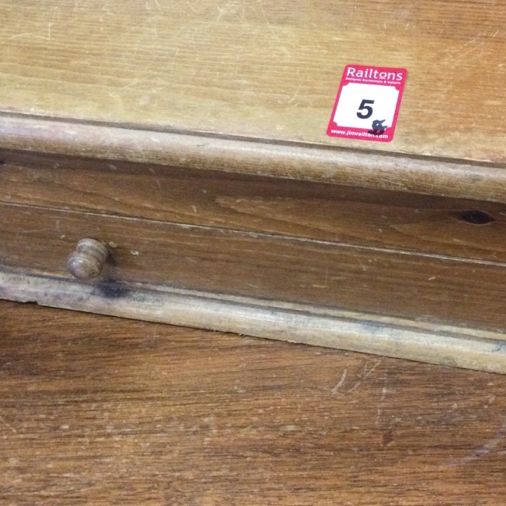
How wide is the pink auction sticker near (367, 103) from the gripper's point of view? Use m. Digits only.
0.039
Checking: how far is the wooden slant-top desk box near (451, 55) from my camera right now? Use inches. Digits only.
28.6
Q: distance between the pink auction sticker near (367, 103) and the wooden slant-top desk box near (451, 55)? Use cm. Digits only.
5.8
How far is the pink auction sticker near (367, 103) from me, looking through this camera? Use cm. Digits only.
70.8
